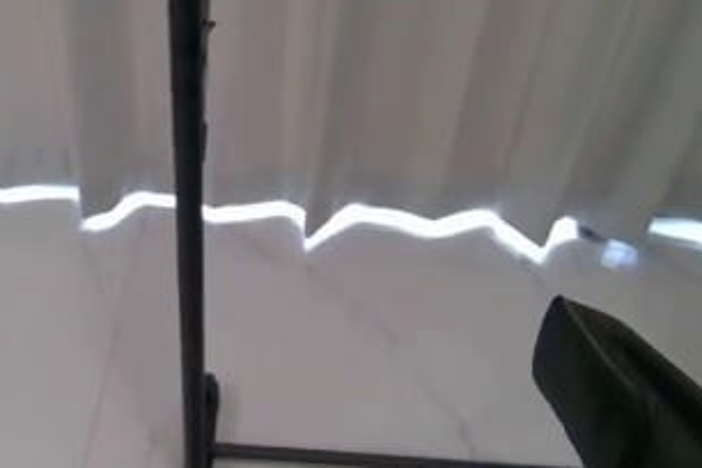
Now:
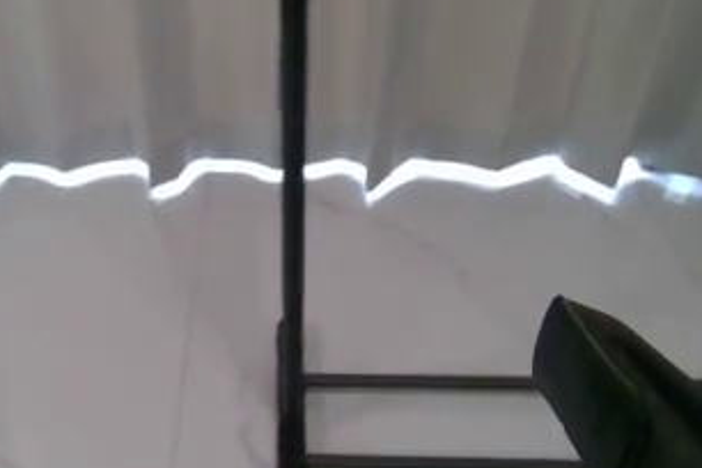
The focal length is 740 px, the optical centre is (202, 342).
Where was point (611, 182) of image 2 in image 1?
[541, 243]
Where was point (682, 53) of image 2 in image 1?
[623, 124]
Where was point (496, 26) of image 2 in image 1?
[440, 83]
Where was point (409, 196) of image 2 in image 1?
[348, 243]
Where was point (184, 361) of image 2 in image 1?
[94, 417]
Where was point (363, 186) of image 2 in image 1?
[302, 231]
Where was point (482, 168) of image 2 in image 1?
[420, 217]
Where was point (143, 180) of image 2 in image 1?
[75, 208]
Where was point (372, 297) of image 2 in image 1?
[296, 356]
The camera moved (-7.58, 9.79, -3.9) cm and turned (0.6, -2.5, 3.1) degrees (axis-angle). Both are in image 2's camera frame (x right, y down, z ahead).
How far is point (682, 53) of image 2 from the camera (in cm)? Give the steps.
In image 1: (623, 124)
Lens distortion: small
With the camera's turn undone = (623, 124) rotated by (-0.6, 2.5, -3.1) degrees = (653, 103)
Shift in y = 103 − 53 = 50 px
Pixels from centre = 103 − 342 = -239 px
Depth = (focal length × move down − pixels from centre × move ahead) / shift = (740 × 9.79 − (-239) × (-3.9)) / 50 = (7244.6 − 932.1) / 50 = 6312.5 / 50 = 126.2 cm
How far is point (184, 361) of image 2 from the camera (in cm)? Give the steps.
In image 1: (94, 417)
Lens distortion: small
With the camera's turn undone = (94, 417) rotated by (-0.6, 2.5, -3.1) degrees = (131, 429)
Shift in y = 429 − 361 = 68 px
Pixels from centre = 429 − 342 = 87 px
Depth = (focal length × move down − pixels from centre × move ahead) / shift = (740 × 9.79 − 87 × (-3.9)) / 68 = (7244.6 − (-339.3)) / 68 = 7583.9 / 68 = 111.5 cm
